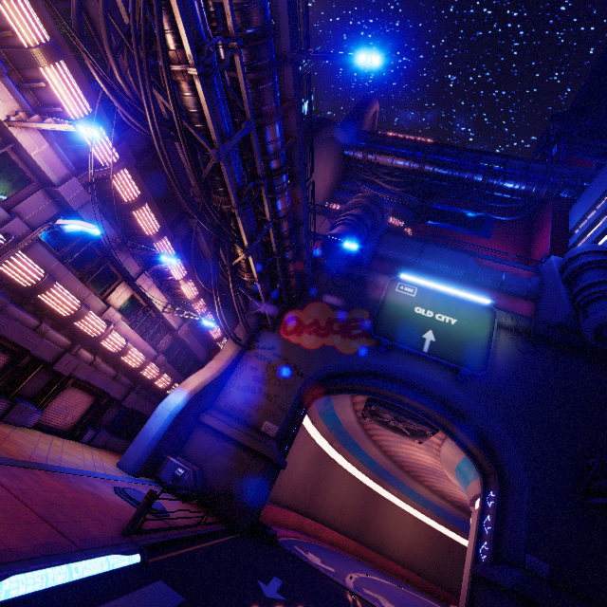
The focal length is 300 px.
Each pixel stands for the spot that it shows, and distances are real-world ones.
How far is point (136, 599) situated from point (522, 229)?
164ft

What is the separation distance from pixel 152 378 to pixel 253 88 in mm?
15213

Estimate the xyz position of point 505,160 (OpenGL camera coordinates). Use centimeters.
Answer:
(2571, 1812, -3853)

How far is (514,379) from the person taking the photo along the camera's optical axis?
19.0 metres

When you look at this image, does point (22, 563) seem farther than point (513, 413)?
No

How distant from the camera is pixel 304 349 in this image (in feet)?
69.1

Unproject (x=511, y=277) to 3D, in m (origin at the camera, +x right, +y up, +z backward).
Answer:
(17.28, 2.16, -25.19)

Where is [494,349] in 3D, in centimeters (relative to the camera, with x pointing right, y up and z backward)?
(1273, -306, -2022)

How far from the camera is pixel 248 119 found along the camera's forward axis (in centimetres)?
1177

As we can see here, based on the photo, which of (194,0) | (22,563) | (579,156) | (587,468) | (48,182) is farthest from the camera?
(579,156)

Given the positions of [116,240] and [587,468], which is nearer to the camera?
[116,240]

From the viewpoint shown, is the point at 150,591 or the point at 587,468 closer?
the point at 150,591

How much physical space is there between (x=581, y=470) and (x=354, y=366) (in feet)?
43.0

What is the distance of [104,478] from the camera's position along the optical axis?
11195 millimetres

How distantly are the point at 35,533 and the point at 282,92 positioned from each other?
50.7ft

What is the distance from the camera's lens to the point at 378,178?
43.0m

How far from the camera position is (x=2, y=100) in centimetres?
838

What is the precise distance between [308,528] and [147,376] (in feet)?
82.8

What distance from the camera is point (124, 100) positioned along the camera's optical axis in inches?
468

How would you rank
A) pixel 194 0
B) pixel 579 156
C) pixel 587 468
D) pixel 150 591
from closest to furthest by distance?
1. pixel 150 591
2. pixel 194 0
3. pixel 587 468
4. pixel 579 156

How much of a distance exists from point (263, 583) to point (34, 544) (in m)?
8.09

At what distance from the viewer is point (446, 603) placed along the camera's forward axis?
41.6 meters

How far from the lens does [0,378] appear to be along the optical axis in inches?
431
